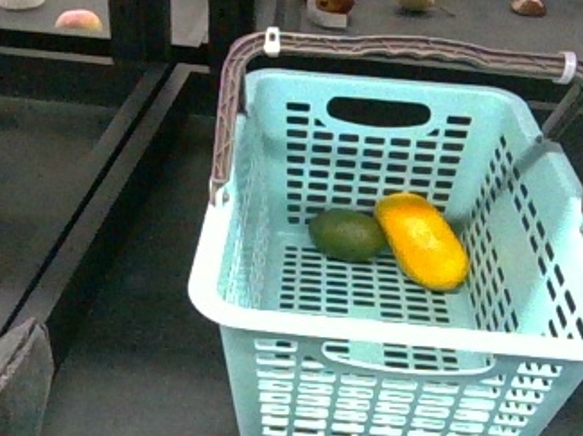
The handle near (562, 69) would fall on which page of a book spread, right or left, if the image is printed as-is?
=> right
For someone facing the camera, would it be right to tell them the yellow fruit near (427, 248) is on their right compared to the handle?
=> yes
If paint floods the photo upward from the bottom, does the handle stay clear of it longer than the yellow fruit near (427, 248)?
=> yes
